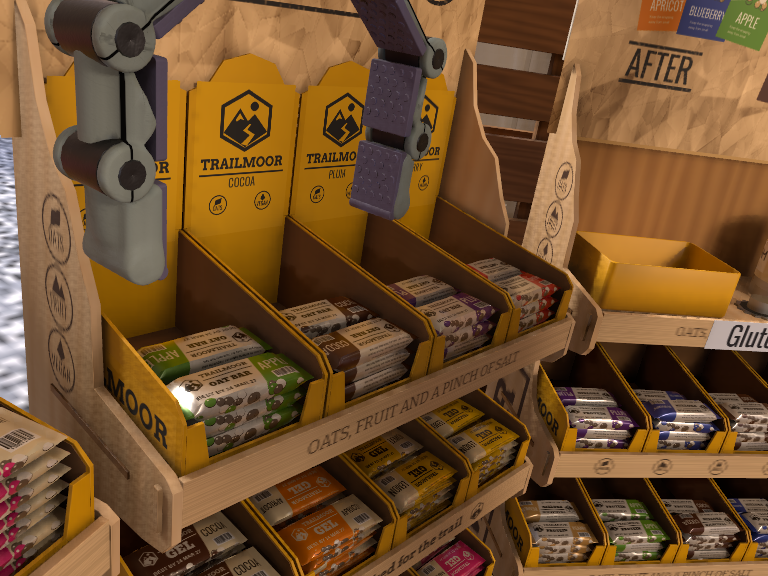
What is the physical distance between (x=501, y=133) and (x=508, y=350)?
99.7 centimetres

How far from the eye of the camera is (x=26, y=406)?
2490mm

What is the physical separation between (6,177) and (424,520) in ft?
16.481

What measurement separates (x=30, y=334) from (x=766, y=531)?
1.125m

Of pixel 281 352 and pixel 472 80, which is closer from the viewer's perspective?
pixel 281 352

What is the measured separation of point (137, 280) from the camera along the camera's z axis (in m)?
0.182

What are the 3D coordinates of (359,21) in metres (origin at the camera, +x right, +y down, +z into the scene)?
(-0.026, -0.282, 0.713)

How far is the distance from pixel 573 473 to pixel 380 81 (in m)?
0.808

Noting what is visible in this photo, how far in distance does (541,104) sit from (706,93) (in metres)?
0.495

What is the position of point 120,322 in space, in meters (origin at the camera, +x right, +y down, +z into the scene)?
(-0.250, 0.033, 0.640)

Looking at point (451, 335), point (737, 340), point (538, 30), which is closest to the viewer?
point (451, 335)

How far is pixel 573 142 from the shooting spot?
3.072ft

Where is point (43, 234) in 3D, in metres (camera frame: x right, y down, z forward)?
(-0.266, -0.042, 0.526)

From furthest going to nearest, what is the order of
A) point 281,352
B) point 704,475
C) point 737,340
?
point 704,475
point 737,340
point 281,352

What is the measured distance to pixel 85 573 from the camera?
1.323 ft

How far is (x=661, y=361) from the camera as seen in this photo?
1128 millimetres

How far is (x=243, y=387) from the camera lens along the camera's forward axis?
48.9cm

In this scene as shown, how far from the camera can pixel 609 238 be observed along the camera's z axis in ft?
3.331

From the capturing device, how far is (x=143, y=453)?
467 mm

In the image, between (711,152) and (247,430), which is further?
(711,152)

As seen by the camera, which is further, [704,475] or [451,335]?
[704,475]

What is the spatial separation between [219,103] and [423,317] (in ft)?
0.901

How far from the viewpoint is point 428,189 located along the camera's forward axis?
895mm
